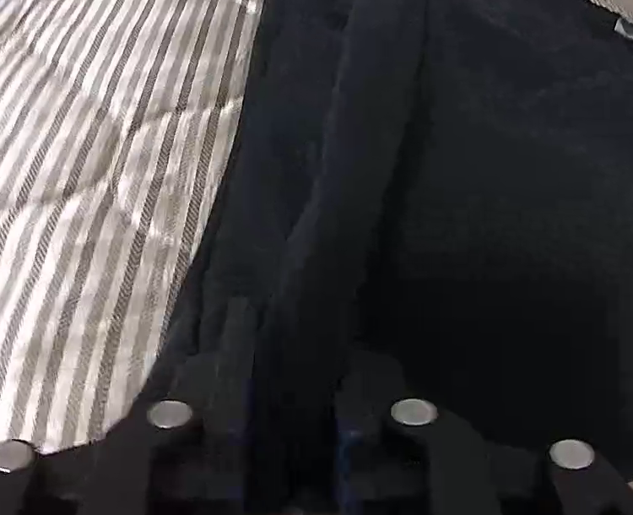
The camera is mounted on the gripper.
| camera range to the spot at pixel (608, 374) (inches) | 6.5 |
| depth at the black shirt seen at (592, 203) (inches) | 7.7 |
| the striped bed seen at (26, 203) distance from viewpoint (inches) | 6.2 |
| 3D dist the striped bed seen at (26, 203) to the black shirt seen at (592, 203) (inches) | 8.7 |
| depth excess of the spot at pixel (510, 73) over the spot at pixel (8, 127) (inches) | 2.4 |
